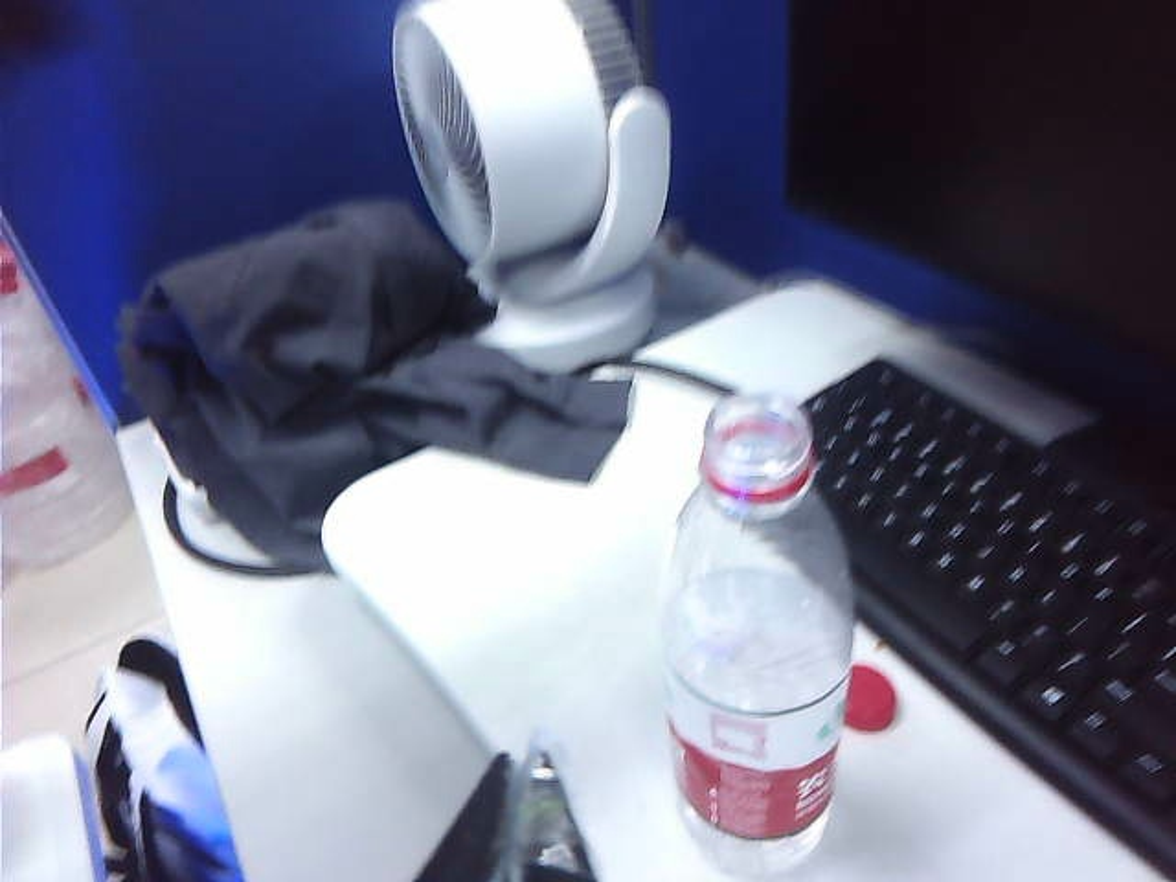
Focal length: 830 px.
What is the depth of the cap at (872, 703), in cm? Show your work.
True span ≈ 2.9 cm
Opposite edges: (868, 731), (878, 671)
Span in pixels = √((878 - 868)² + (731 - 671)²) = 61 px
Depth = focal length · true span / span in pixels = 830 · 2.9 / 61 = 39.5 cm
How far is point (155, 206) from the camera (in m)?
0.674
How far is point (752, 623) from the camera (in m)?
0.253
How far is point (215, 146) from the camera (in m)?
0.676
